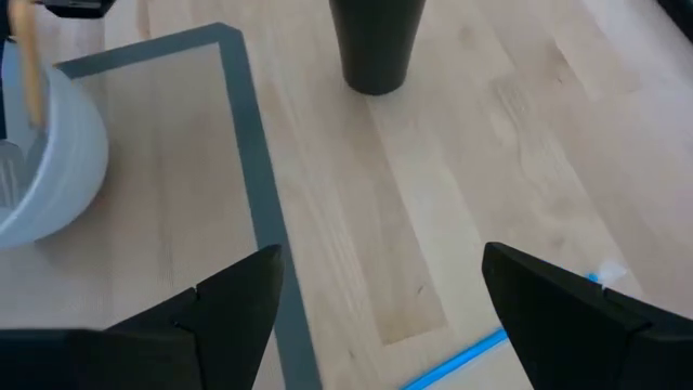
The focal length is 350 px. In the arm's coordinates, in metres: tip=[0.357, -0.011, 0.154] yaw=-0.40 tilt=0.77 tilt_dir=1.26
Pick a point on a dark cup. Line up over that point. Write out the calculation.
Dark cup: pixel (377, 43)
Spot straight below the gripper: (381, 309)
Error right in the image ≈ 0.004 m
Error up in the image ≈ 0.175 m
Image right, in the arm's axes = (cos(yaw), sin(yaw)) = (cos(-0.40), sin(-0.40)) = (0.921, -0.389)
Image up, in the arm's axes = (-sin(yaw), cos(yaw)) = (0.389, 0.921)
Move = error right × image right + error up × image up = 0.004 × (0.921, -0.389) + 0.175 × (0.389, 0.921) = (0.072, 0.160) m
Goal = tip + move = (0.357, -0.011) + (0.072, 0.160) = (0.429, 0.149) m
Distance to move = √(0.072² + 0.160²) = 0.175 m
Already lined up (within 0.02 m)? 0.175 ≥ 0.02, so no
